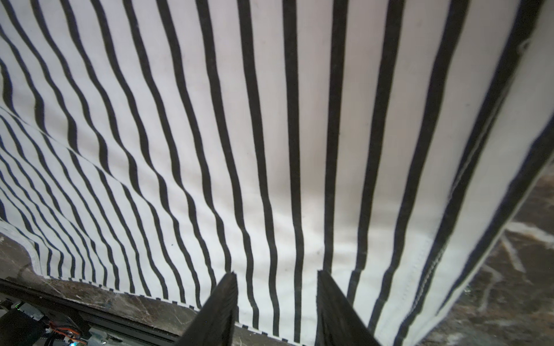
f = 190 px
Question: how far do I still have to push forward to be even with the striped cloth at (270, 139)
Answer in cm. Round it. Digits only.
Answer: 3

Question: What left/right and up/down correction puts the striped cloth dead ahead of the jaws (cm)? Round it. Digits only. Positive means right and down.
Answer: +0, -6

